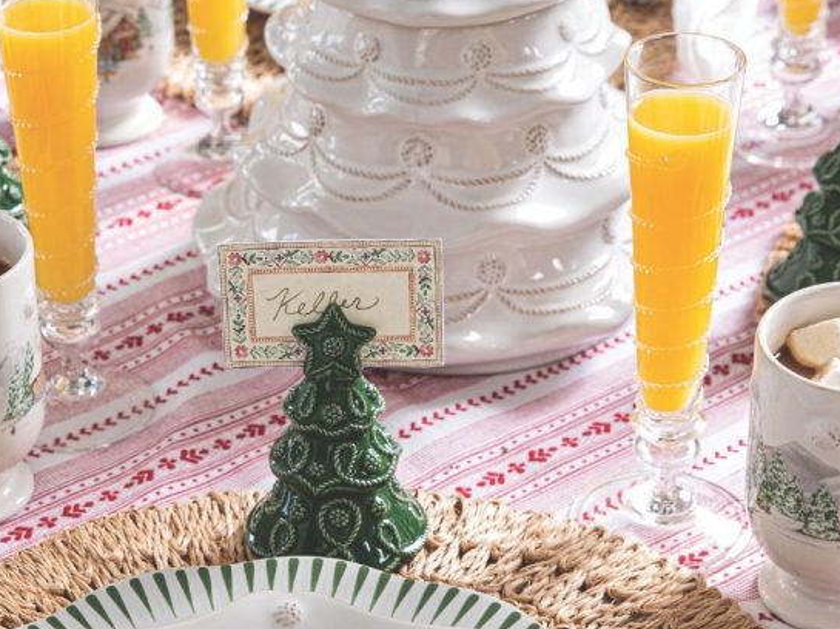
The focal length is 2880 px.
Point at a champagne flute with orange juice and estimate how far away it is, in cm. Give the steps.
Position in the image: (677, 289)
Endpoints: (668, 549), (686, 33)
Apparent span = √((686 − 668)² + (549 − 33)²) = 516 px
Real span ≈ 20.9 cm
Distance from the camera = focal length × real span / apparent span = 2880 × 20.9 / 516 = 116.7 cm
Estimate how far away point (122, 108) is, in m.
1.501
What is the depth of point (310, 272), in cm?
112.8
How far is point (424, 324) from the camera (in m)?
1.138
